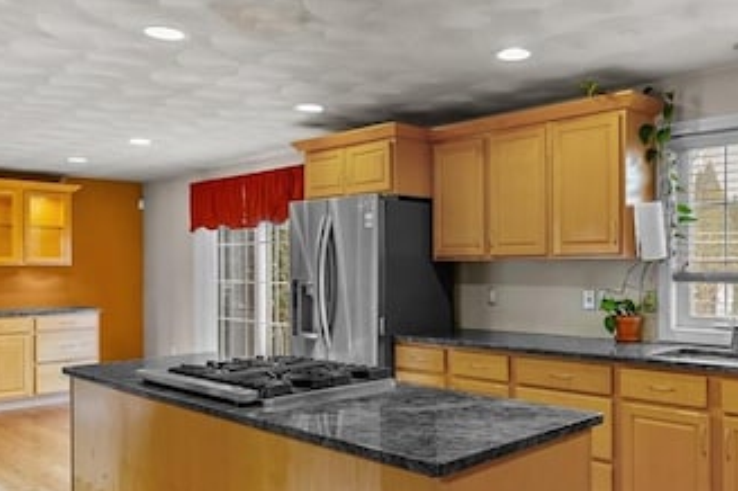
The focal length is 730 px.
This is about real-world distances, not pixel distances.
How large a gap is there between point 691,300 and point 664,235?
41 cm

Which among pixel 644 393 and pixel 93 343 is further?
pixel 93 343

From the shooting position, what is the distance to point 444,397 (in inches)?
93.2

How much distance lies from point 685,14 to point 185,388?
240cm

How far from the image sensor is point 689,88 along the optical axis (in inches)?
147

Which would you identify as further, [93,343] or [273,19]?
[93,343]

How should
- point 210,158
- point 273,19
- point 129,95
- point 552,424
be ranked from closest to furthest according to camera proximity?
point 552,424
point 273,19
point 129,95
point 210,158

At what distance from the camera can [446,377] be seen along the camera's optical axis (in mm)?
4165

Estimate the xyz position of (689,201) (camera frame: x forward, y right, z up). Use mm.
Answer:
(3752, 1723, 236)

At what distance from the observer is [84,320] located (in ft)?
25.0

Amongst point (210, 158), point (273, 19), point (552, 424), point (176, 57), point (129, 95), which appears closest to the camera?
point (552, 424)

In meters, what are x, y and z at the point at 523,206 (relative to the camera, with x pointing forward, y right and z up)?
(4.11, 0.89, 0.22)

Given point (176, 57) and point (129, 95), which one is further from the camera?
point (129, 95)

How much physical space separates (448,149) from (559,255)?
106 cm

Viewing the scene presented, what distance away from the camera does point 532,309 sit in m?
4.47

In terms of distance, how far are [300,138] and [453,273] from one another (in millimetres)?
1693

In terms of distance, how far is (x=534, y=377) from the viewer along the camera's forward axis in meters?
3.68

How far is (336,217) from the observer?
4.70 metres

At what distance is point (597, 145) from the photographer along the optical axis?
374 cm

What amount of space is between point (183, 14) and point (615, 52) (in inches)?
76.5

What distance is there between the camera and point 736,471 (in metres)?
2.89

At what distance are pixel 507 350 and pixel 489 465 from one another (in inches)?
83.5

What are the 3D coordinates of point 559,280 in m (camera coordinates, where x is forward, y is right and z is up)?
(4.31, 1.16, -0.21)
